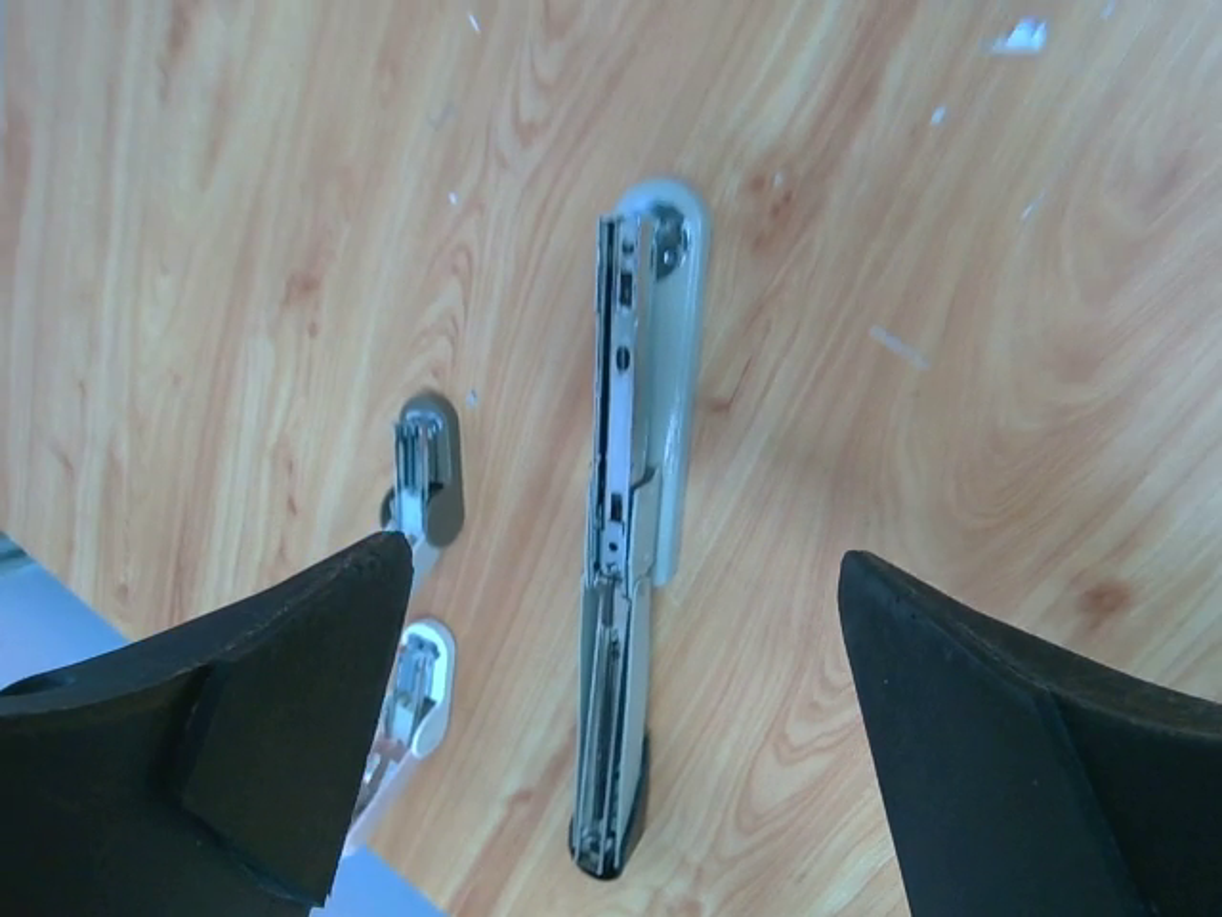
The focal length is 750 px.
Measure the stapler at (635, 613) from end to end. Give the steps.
Physical size ≈ 28.1 cm
Opposite edges: (624, 863), (655, 180)
Size in pixels = √((655 − 624)² + (863 − 180)²) = 684 px
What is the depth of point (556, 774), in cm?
35.8
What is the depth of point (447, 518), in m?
0.33
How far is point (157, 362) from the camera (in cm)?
40.9
